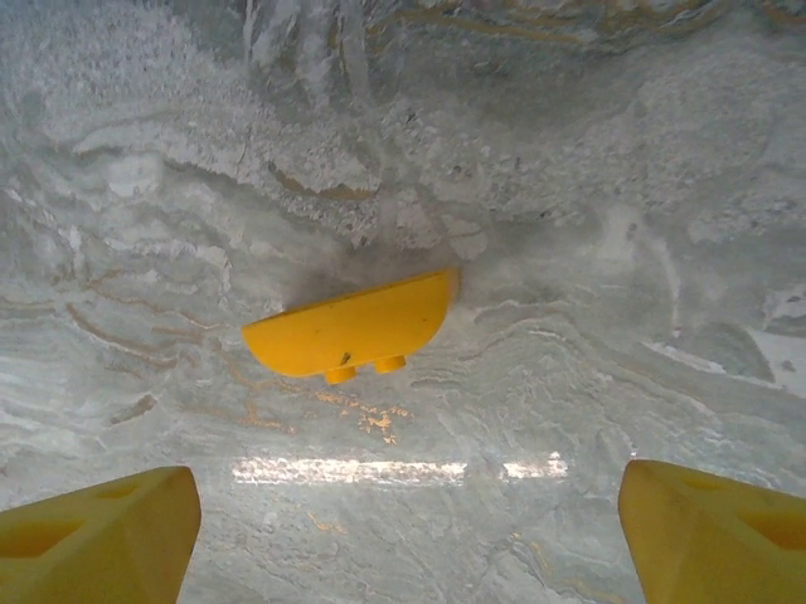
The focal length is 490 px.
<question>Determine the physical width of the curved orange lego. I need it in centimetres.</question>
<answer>2.0 centimeters</answer>
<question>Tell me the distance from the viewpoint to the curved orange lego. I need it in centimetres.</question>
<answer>13.7 centimeters</answer>
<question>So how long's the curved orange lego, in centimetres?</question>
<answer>5.7 centimeters</answer>
